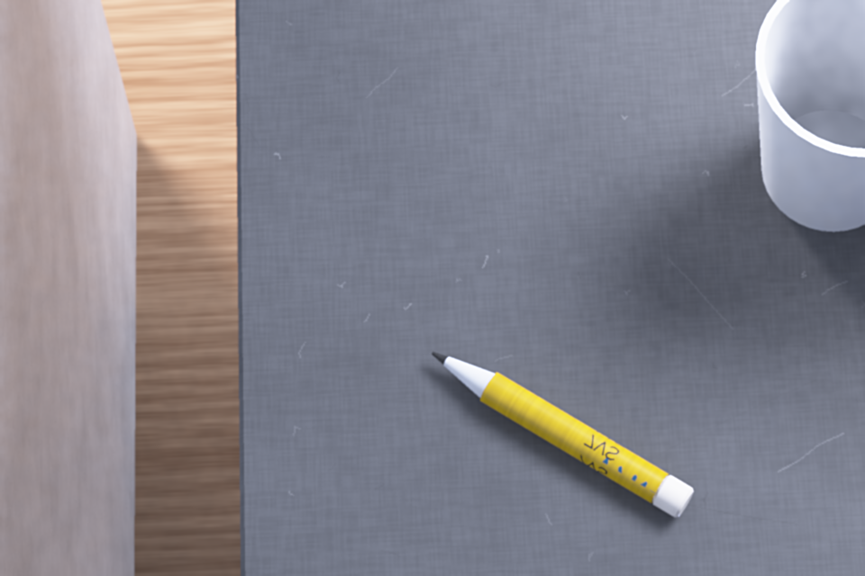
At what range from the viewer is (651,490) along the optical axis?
1083 millimetres

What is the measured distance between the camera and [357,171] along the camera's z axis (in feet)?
3.771

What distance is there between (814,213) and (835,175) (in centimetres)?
5.5

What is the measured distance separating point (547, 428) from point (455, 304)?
0.230ft

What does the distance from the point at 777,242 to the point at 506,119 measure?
12.6 centimetres

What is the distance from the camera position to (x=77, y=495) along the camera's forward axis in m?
1.676

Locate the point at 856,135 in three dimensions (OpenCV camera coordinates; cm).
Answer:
(17.9, -6.4, 114.8)

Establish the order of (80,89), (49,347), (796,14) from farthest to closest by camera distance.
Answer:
1. (80,89)
2. (49,347)
3. (796,14)

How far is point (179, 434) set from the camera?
200.9 centimetres

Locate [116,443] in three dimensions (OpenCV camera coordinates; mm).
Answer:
(-219, 108, 1892)

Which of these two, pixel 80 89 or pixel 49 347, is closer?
pixel 49 347

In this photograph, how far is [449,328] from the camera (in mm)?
1122

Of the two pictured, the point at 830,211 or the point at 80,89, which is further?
the point at 80,89

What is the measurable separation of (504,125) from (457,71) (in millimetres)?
32

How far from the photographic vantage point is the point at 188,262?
2.060 metres

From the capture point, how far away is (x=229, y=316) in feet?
6.704

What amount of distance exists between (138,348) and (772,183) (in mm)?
984

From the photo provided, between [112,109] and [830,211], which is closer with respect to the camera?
[830,211]

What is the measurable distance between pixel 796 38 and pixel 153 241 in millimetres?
1039

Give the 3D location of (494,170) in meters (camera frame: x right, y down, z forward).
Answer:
(0.026, -0.050, 1.149)

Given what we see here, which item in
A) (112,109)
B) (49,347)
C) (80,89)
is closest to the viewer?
(49,347)

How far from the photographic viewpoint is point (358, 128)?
1.157m

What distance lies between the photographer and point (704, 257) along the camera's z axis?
113.3 cm
